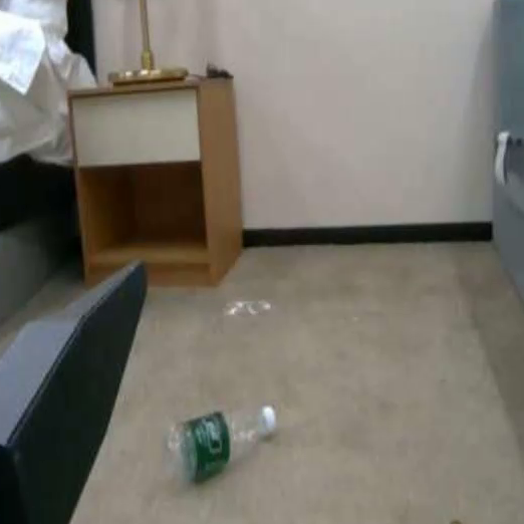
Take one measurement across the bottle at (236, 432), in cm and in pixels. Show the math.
Actual span ≈ 16.3 cm
Edge pixels: (177, 458), (277, 415)
Span in pixels = sqrt((277 - 177)^2 + (458 - 415)^2) = 109 px
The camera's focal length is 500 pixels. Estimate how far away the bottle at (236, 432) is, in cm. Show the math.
Distance from the camera = focal length * actual span / span in pixels = 500 * 16.3 / 109 = 74.8 cm
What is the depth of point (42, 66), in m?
1.165
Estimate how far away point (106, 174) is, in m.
1.533
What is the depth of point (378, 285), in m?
1.335
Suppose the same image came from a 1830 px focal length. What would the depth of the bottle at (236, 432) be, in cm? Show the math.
Distance from the camera = focal length * actual span / span in pixels = 1830 * 16.3 / 109 = 273.7 cm
